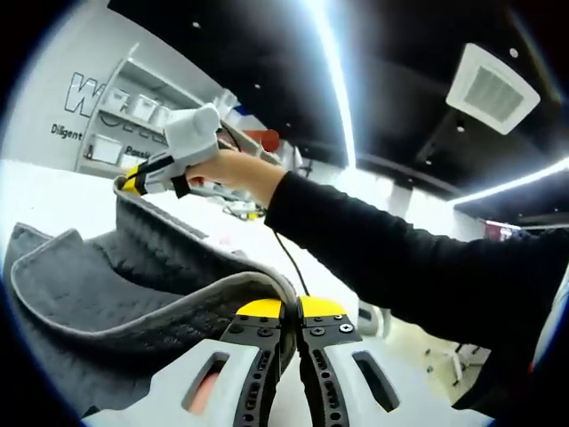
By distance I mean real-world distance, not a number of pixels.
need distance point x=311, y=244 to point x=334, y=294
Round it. 26 centimetres
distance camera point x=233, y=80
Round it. 270 centimetres
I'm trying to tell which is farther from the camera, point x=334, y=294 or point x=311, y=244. Point x=334, y=294
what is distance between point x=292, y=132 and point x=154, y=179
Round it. 491 centimetres
